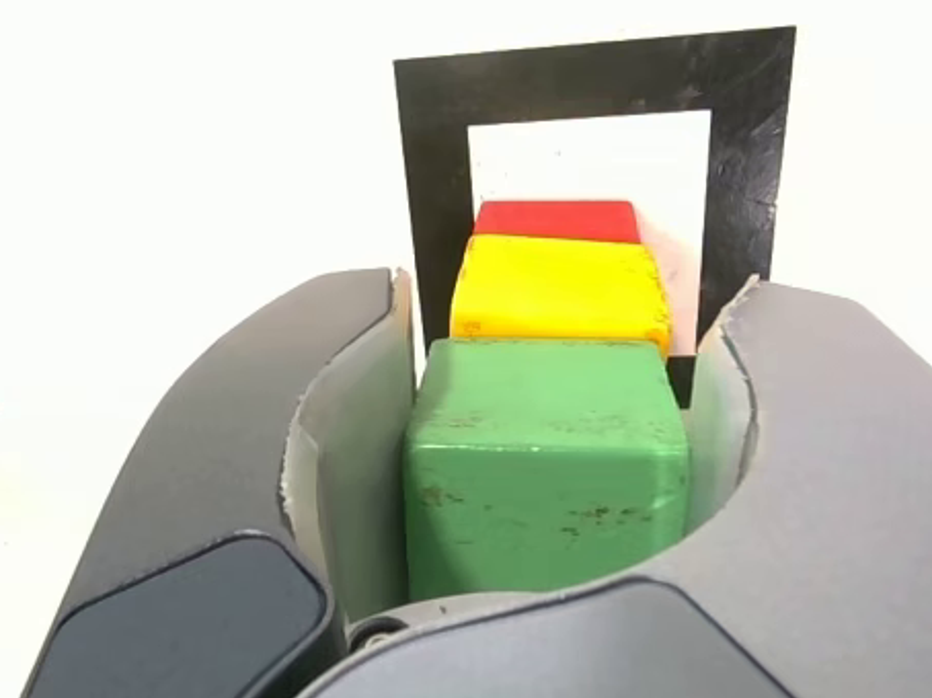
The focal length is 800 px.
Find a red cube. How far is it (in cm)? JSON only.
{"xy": [608, 220], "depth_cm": 19.9}
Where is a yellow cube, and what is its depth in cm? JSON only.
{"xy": [522, 286], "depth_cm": 15.2}
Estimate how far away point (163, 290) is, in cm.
25.0
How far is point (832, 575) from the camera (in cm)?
6.2
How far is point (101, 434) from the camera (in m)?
0.283
